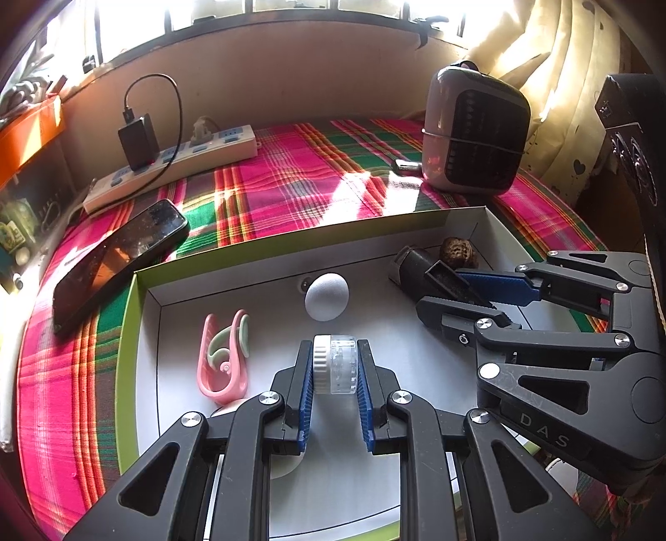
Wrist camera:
Can you estimate how far pixel [381, 175] is from pixel [234, 189] in inches? -> 5.9
Can you estimate how far pixel [533, 296] is from pixel [546, 208] in inches? -> 10.2
Can you estimate how far pixel [409, 107] is from pixel [436, 328] in inches? -> 18.7
Would pixel [533, 296] be farther from the viewpoint than pixel [409, 107]? (Y/N) -> N.
Which object has the greater depth, pixel [436, 328] or pixel [397, 167]? -> pixel [397, 167]
